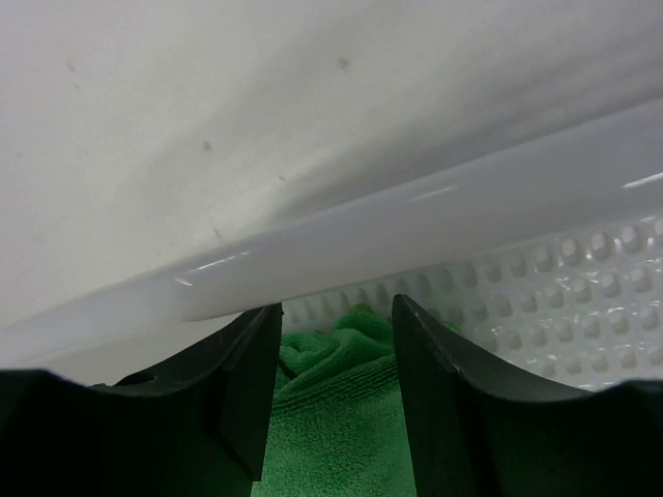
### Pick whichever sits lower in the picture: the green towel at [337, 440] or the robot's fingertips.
the green towel at [337, 440]

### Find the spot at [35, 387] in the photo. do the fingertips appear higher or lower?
higher

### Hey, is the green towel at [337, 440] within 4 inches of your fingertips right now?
yes

